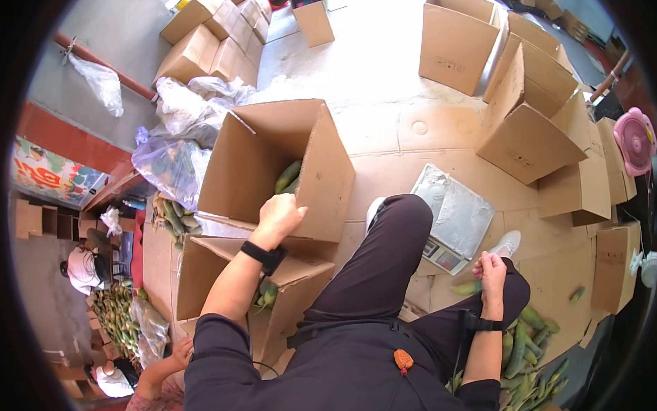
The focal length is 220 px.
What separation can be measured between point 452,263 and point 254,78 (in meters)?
1.545

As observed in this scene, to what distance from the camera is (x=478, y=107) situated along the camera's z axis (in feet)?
2.735

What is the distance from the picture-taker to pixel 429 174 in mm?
745

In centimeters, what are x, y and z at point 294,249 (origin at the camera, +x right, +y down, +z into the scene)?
(-13.2, 16.9, 81.9)

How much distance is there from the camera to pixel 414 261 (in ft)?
1.403

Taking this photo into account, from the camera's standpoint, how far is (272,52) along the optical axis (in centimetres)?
128.3

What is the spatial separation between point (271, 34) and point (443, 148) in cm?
167.5

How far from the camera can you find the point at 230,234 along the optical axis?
0.872 meters

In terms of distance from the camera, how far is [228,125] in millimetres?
570

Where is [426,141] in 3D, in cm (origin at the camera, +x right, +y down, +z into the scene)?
(44.2, -29.1, 87.9)

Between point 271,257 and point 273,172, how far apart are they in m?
0.587

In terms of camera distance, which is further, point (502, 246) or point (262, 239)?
point (502, 246)

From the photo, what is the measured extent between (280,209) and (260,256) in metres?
0.095

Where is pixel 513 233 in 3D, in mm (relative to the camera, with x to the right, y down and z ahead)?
(792, 124, 669)

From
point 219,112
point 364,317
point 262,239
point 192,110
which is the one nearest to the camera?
point 262,239

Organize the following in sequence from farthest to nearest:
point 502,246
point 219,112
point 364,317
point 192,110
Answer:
point 219,112, point 192,110, point 502,246, point 364,317

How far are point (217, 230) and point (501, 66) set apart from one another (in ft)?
4.691

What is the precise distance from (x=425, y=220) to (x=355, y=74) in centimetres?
101.0

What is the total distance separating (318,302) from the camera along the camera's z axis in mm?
453

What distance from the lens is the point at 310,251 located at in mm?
863

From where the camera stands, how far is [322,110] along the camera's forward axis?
0.468 m

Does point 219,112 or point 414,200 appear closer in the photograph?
point 414,200

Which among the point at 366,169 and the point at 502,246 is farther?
the point at 366,169
